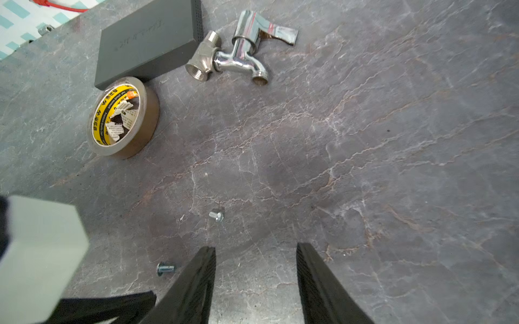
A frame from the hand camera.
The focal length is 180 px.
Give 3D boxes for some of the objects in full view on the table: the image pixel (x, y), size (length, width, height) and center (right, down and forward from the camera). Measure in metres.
chrome water faucet: [252, 27], [0.110, 0.072, 0.025], [-0.021, -0.117, 0.201] m

